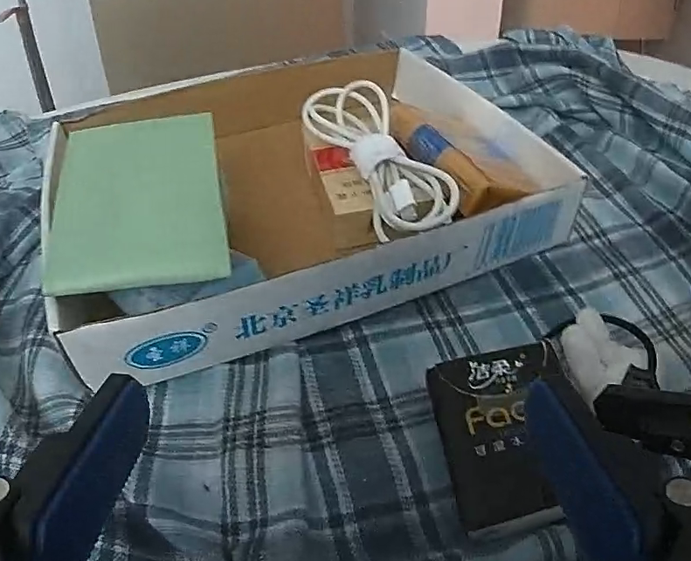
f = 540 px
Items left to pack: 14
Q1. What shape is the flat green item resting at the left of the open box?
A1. Rectangular

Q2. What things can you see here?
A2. An open shallow cardboard box holding a green flat item, a coiled white cable and some small packages, with a black packet and a small white object with a black loop on a plaid cloth.

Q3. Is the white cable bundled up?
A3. Yes, it's coiled and tied.

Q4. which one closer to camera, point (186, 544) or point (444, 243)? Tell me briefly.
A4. Point (186, 544).

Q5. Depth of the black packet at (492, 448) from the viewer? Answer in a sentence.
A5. It's 16.1 cm away.

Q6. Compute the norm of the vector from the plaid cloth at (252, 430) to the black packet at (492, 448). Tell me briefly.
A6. Around 8.3 cm.

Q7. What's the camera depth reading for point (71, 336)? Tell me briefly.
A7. Roughly 16.7 cm from the viewpoint.

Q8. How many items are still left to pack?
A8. 14 items

